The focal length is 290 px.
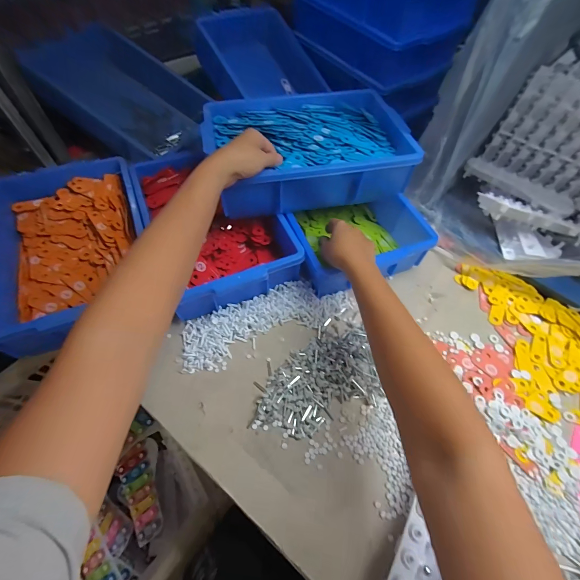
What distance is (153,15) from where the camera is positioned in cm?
97.2

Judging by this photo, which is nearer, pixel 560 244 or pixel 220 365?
pixel 220 365

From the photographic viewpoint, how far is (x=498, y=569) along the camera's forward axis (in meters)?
0.199

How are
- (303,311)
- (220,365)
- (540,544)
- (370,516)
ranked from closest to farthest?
(540,544) → (370,516) → (220,365) → (303,311)

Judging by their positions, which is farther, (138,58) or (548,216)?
(138,58)

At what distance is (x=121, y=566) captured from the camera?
71.3cm

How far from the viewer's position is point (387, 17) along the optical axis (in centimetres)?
59.3

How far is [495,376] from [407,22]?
688 millimetres

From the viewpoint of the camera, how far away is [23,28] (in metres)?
0.773

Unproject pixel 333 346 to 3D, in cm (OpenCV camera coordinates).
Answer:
(7.5, 9.7, 50.6)

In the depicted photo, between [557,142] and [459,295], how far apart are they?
0.402 metres

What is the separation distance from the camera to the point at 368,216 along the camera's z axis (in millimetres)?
679

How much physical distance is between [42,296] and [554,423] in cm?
88.5

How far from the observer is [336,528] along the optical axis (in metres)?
0.384

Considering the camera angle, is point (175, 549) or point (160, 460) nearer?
point (175, 549)

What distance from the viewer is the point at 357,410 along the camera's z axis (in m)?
0.464

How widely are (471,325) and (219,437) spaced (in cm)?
49.2

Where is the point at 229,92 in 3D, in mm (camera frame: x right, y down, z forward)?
(-153, -497, 741)

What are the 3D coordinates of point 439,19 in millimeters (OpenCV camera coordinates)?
(301, -545, 593)

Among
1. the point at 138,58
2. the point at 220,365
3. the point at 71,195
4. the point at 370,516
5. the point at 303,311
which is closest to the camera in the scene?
the point at 370,516

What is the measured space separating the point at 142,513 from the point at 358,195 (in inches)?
36.02

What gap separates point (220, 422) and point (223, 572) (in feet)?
0.640

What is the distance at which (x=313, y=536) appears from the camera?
379 mm
